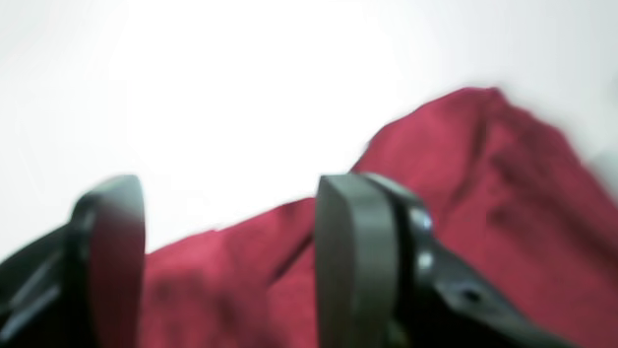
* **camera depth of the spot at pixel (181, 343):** 15 cm
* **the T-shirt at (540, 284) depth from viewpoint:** 21 cm
